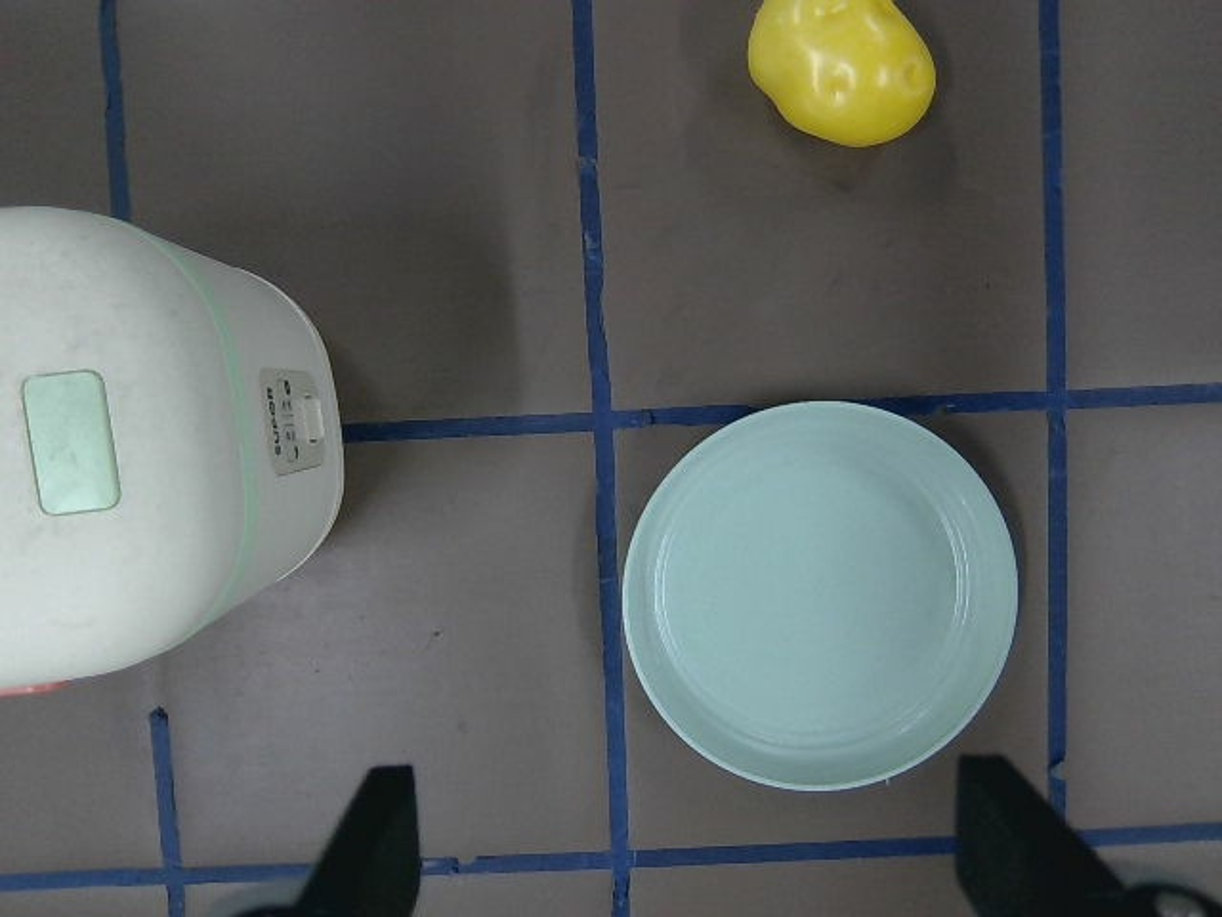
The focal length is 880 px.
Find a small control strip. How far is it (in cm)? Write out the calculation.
Position in the image: (293, 426)
Endpoints: (288, 371), (303, 471)
Apparent size = sqrt((303 - 288)^2 + (471 - 371)^2) = 101 px
True size: about 4.2 cm
Distance = focal length * true size / apparent size = 880 * 4.2 / 101 = 36.6 cm
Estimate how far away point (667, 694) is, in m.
0.457
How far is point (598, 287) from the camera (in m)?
0.458
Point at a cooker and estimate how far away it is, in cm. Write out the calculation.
Position in the image: (134, 480)
Endpoints: (172, 243), (172, 648)
Apparent size = 648 - 243 = 405 px
True size: about 14.5 cm
Distance = focal length * true size / apparent size = 880 * 14.5 / 405 = 31.5 cm
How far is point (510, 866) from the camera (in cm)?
48.3
